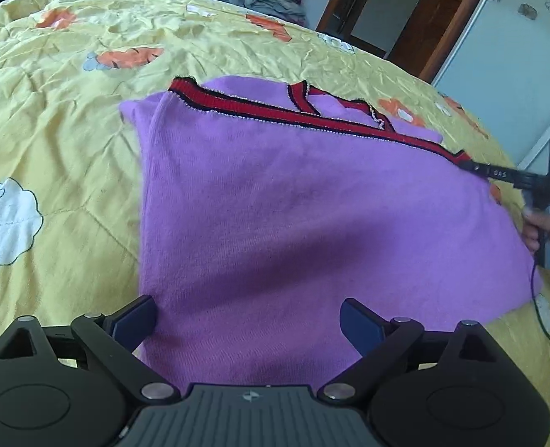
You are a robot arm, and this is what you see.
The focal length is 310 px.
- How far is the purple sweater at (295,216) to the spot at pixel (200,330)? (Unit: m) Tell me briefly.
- Roughly 0.103 m in a straight line.
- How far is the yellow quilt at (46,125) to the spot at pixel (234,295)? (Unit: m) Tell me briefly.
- Roughly 0.194 m in a straight line.
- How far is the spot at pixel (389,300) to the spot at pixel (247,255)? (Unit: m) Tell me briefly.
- Roughly 0.104 m in a straight line.
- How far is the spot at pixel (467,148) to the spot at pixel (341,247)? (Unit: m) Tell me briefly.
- Roughly 0.495 m in a straight line.
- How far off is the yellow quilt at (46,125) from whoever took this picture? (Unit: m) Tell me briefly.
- 0.183 m from the camera.
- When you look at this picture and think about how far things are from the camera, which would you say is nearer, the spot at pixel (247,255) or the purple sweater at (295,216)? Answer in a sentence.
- It looks like the spot at pixel (247,255) is nearer.
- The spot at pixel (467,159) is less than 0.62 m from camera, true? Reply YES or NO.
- YES.
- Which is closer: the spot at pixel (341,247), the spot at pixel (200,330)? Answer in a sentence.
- The spot at pixel (200,330) is closest.
